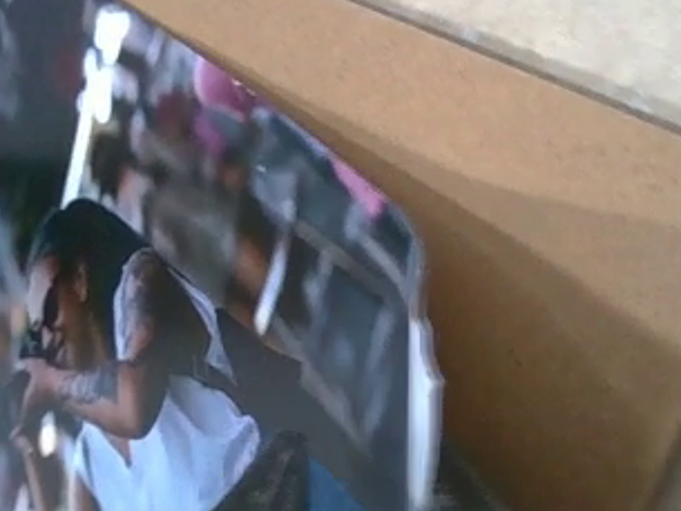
### which one is more distant point x=371, y=195 or point x=103, y=275
point x=103, y=275

### Estimate, in the real 3D scene, the distance from point x=371, y=195 to the spot at x=566, y=266. [millimeters]
40

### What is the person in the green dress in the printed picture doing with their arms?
The dress is white, not green, and the person's arms are bent with their hands raised in front of them.

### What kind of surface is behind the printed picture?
A plain tan-brown surface

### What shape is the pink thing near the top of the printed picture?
Rounded

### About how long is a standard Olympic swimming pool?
A standard Olympic swimming pool is 50 metres long.

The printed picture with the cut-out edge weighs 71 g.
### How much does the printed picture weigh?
The printed picture weighs 71 g.

### Need the farther of point x=624, y=422 and point x=344, y=500 from the camera.
point x=344, y=500

### What's the range from the camera to the spot at x=566, y=266? [millimeters]
140

